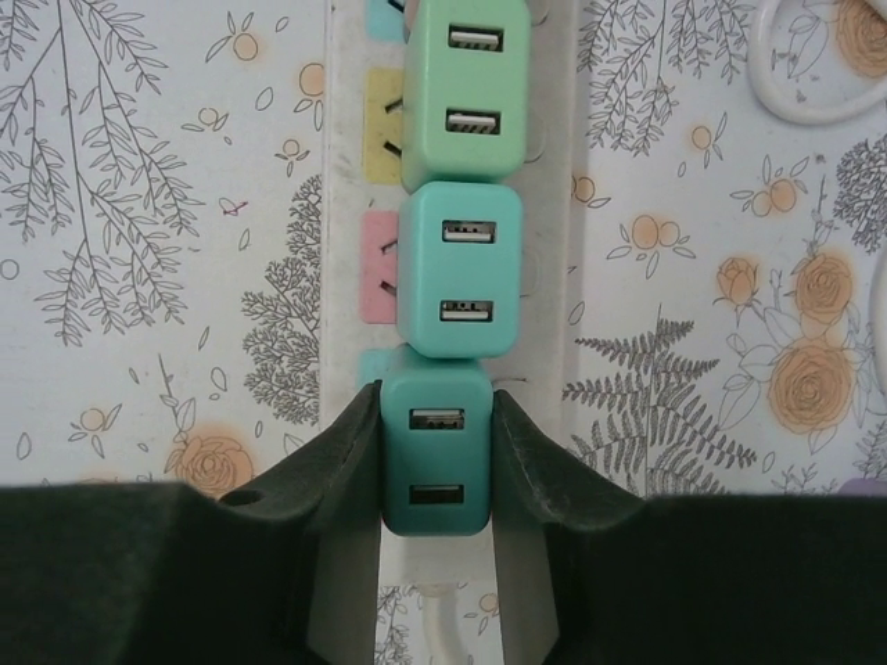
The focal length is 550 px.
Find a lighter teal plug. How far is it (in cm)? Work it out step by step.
Pixel: (460, 270)
Edges: (459, 183), (459, 358)
Span in pixels = 358 - 183 = 175 px
True span: about 3.9 cm
Depth = focal length * true span / span in pixels = 550 * 3.9 / 175 = 12.3 cm
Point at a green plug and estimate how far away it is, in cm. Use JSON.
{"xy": [469, 90], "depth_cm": 12.0}
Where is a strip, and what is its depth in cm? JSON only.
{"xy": [548, 263], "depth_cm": 18.9}
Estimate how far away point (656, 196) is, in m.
0.209
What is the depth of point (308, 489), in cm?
7.8
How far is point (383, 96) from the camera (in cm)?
16.1
